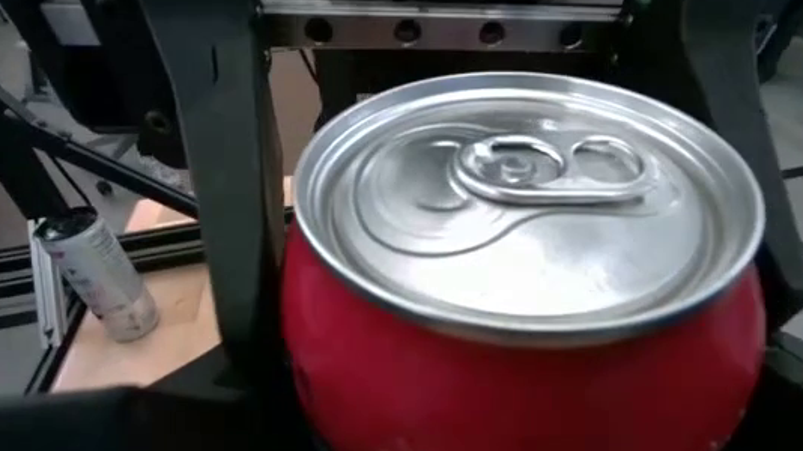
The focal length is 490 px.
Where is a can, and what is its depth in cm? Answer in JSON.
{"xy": [77, 239], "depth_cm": 47.6}
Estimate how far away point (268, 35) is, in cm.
11.1
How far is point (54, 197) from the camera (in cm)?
57.0
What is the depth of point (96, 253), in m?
0.493
